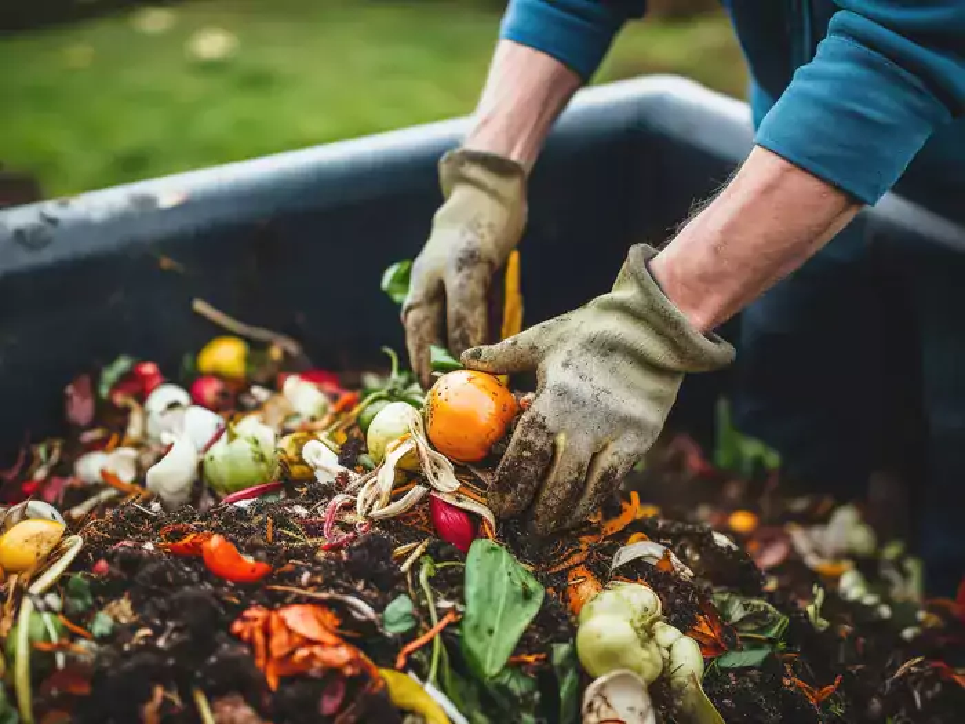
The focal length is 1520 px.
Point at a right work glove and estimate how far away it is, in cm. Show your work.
Pixel: (463, 254)
Edge pixels: (422, 384), (494, 155)
Size in pixels = sqrt((494 - 422)**2 + (384 - 155)**2) = 240 px
Actual size ~ 19.4 cm
Depth = focal length * actual size / size in pixels = 1520 * 19.4 / 240 = 122.9 cm
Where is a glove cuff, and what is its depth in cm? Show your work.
Pixel: (666, 320)
Edge pixels: (623, 265), (709, 370)
Size in pixels = sqrt((709 - 623)**2 + (370 - 265)**2) = 136 px
Actual size ~ 9.2 cm
Depth = focal length * actual size / size in pixels = 1520 * 9.2 / 136 = 102.8 cm
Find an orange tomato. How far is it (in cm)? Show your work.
Pixel: (468, 414)
Edge pixels: (440, 451), (495, 378)
Size in pixels = sqrt((495 - 440)**2 + (451 - 378)**2) = 91 px
Actual size ~ 6.2 cm
Depth = focal length * actual size / size in pixels = 1520 * 6.2 / 91 = 103.6 cm
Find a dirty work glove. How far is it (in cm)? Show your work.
Pixel: (594, 396)
Edge pixels: (512, 515), (655, 253)
Size in pixels = sqrt((655 - 512)**2 + (515 - 253)**2) = 298 px
Actual size ~ 20.3 cm
Depth = focal length * actual size / size in pixels = 1520 * 20.3 / 298 = 103.5 cm
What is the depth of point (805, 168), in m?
0.98
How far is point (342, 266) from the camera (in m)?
1.38
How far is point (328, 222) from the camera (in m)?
1.36
